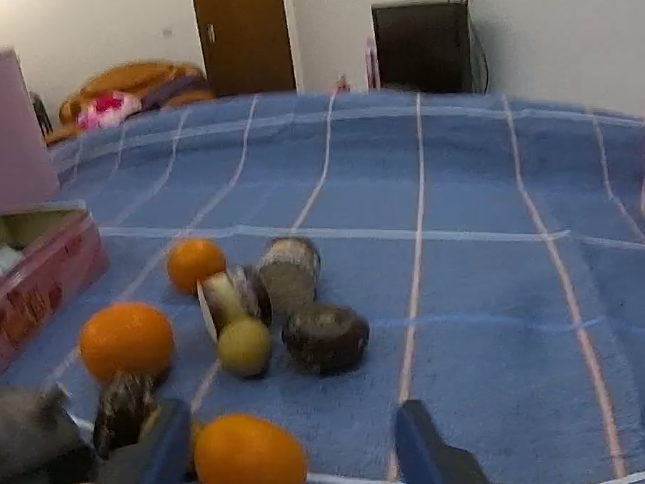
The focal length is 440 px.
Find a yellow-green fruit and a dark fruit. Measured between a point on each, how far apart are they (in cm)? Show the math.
Yellow-green fruit: pixel (246, 342), depth ≈ 19.2 cm
Dark fruit: pixel (326, 339), depth ≈ 18.4 cm
Gap across the image ≈ 3.4 cm
Depth gap = 19.2 - 18.4 = 0.8 cm
Total distance = √(gap across the image² + depth gap²) = √(3.4² + 0.8²) = 3.5 cm
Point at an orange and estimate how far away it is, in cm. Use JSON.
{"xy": [250, 465], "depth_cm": 13.0}
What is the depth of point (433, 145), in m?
0.372
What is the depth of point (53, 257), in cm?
26.4
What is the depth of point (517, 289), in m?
0.218
